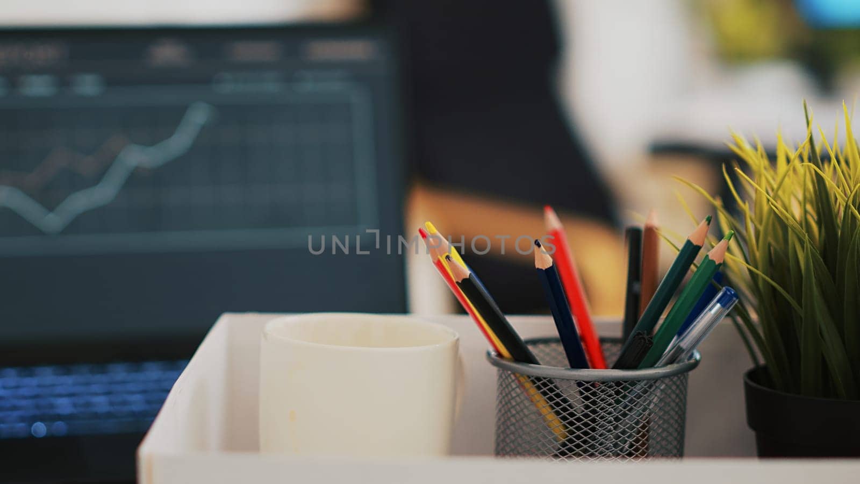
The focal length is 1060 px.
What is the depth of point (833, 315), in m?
0.44
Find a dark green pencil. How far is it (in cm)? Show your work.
Location: (670, 283)
Endpoints: (620, 356), (709, 215)
Size in the image = sqrt((709 - 620)^2 + (356 - 215)^2) = 167 px
True size: about 6.9 cm
Distance from the camera = focal length * true size / size in the image = 1060 * 6.9 / 167 = 43.8 cm
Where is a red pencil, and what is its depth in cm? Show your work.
Location: (573, 289)
Endpoints: (547, 205), (599, 367)
Size in the image = sqrt((599 - 547)^2 + (367 - 205)^2) = 170 px
True size: about 7.8 cm
Distance from the camera = focal length * true size / size in the image = 1060 * 7.8 / 170 = 48.6 cm
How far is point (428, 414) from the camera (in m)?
0.42
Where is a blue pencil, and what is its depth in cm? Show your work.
Location: (560, 308)
Endpoints: (536, 240), (580, 367)
Size in the image = sqrt((580 - 536)^2 + (367 - 240)^2) = 134 px
True size: about 5.6 cm
Distance from the camera = focal length * true size / size in the image = 1060 * 5.6 / 134 = 44.3 cm
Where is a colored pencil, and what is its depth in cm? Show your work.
Location: (502, 350)
Endpoints: (418, 230), (566, 436)
Size in the image = sqrt((566 - 418)^2 + (436 - 230)^2) = 254 px
True size: about 10.7 cm
Distance from the camera = focal length * true size / size in the image = 1060 * 10.7 / 254 = 44.7 cm
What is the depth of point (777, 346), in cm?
45.7
